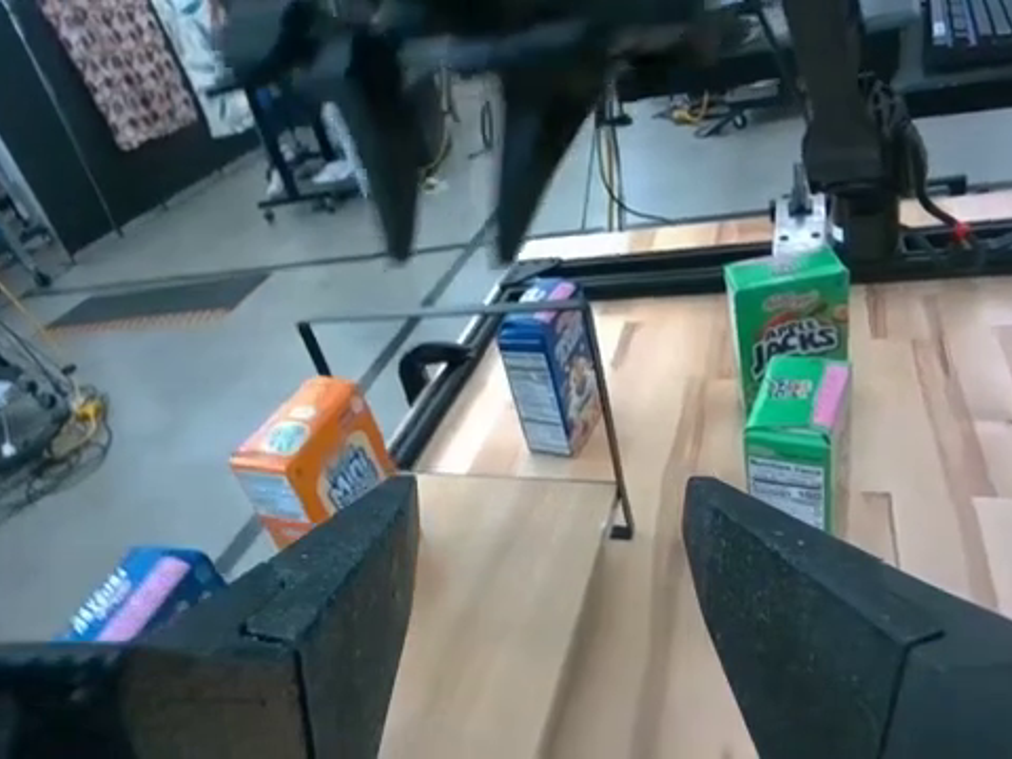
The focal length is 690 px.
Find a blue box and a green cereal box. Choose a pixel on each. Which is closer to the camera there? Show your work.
Blue box: pixel (163, 578), depth ≈ 28.8 cm
Green cereal box: pixel (787, 287), depth ≈ 45.1 cm
Compare the depths: 28.8 < 45.1
Closer to the camera: blue box
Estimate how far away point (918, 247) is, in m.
0.63
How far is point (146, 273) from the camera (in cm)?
439.6
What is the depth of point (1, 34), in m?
4.37
